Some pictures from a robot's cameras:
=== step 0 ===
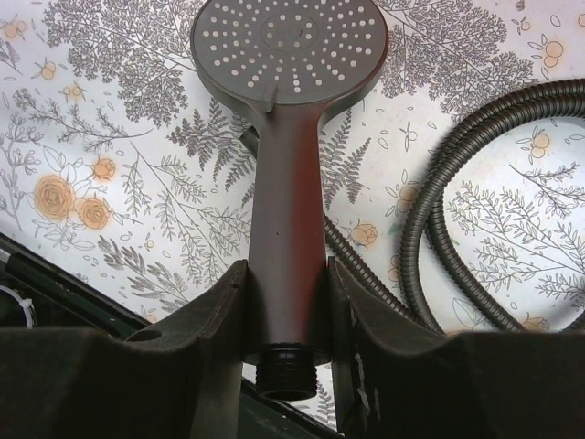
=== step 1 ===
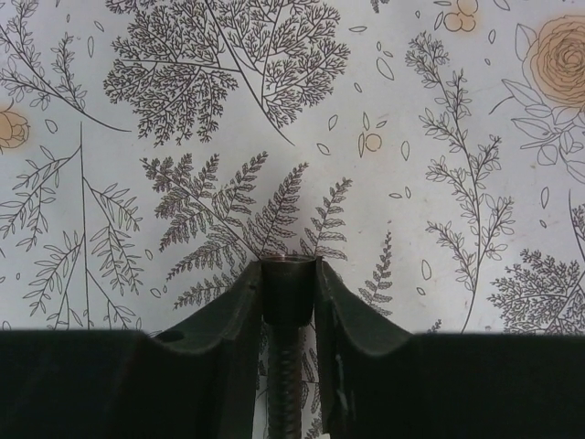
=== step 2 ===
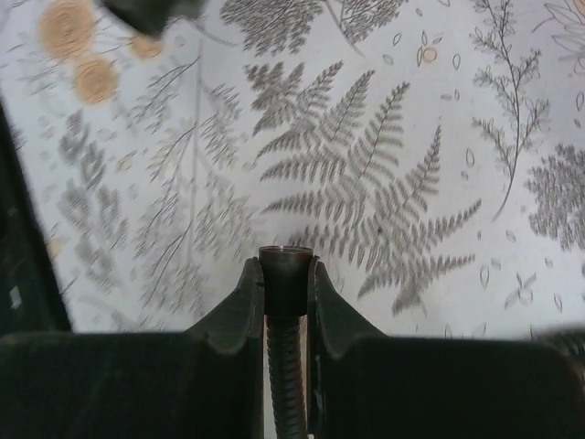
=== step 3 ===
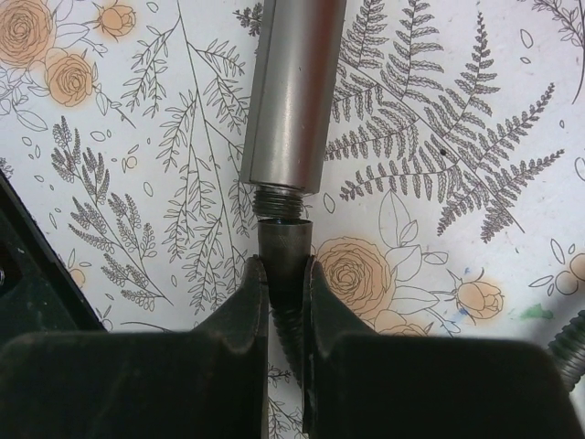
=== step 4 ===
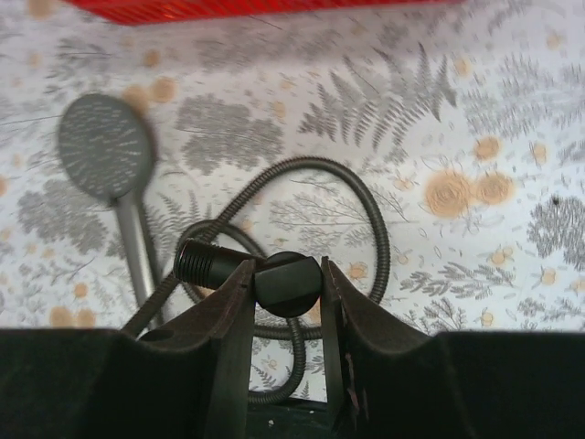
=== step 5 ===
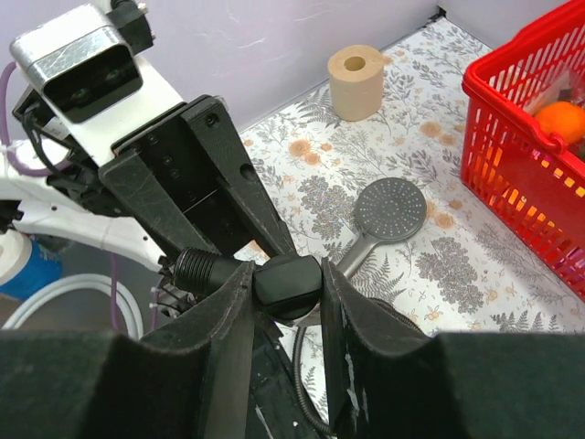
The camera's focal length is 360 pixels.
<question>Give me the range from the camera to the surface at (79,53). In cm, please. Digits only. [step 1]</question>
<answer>15.7</answer>
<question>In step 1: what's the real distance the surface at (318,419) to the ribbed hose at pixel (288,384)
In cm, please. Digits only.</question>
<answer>2.7</answer>
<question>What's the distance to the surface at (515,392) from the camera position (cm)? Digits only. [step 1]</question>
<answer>3.1</answer>
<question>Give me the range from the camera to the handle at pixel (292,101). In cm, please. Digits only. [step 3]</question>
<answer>13.1</answer>
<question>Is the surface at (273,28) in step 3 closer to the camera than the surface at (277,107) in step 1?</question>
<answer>yes</answer>
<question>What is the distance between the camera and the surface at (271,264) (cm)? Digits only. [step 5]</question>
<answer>13.3</answer>
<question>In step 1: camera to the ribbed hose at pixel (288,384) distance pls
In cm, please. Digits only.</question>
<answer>14.1</answer>
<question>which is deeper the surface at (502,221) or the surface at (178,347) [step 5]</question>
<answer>surface at (502,221)</answer>
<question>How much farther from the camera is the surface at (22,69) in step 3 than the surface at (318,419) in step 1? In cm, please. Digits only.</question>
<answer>3.7</answer>
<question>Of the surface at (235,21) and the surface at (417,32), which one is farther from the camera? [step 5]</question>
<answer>surface at (417,32)</answer>
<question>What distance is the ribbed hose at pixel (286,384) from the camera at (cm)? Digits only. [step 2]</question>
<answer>14.3</answer>
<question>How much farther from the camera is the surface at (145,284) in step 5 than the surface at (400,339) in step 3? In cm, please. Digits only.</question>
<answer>64.4</answer>
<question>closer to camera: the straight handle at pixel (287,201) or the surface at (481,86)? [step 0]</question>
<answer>straight handle at pixel (287,201)</answer>
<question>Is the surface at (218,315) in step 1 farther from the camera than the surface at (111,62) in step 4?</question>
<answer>no</answer>
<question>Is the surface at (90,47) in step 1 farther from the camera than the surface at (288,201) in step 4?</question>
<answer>no</answer>
